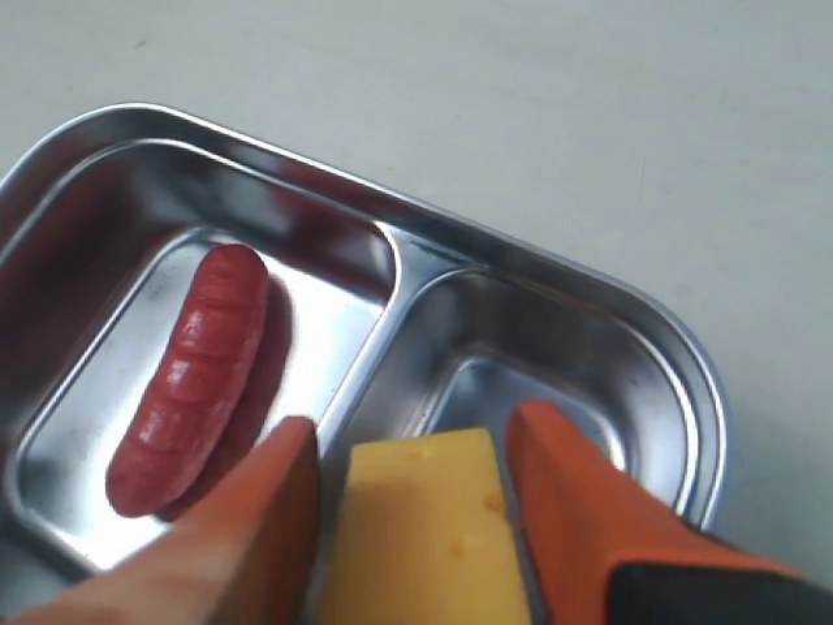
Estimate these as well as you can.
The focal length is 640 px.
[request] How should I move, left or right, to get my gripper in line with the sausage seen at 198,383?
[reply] left
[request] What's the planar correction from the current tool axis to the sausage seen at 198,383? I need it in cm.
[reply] left: 6.9 centimetres, down: 2.7 centimetres
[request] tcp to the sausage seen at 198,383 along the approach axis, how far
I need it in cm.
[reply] approx. 8.0 centimetres
